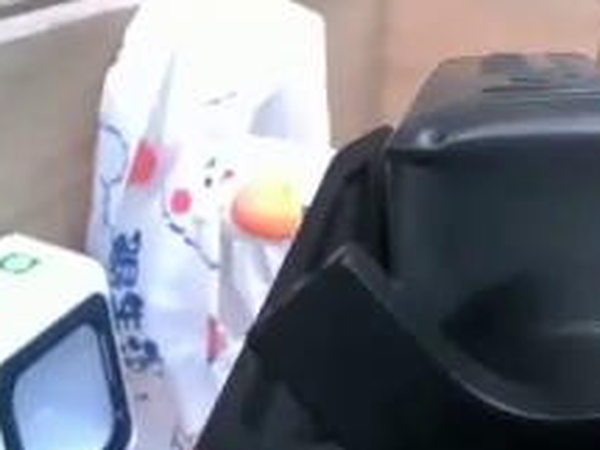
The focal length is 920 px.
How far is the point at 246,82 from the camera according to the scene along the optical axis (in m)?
0.524

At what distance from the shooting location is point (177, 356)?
0.532 meters

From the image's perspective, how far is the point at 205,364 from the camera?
1.748ft

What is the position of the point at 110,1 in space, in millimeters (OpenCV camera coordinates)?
(-100, -122, 523)

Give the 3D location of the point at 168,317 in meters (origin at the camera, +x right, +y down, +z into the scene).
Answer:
(-0.068, 0.050, 0.525)

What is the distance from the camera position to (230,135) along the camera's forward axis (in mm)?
519

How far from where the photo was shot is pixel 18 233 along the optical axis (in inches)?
18.88

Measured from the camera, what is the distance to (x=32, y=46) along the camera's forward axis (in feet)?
1.499

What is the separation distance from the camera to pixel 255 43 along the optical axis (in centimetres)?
54.5

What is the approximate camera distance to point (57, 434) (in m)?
0.432

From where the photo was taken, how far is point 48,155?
1.611 ft

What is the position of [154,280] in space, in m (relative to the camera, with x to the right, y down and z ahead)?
(-0.075, 0.030, 0.521)
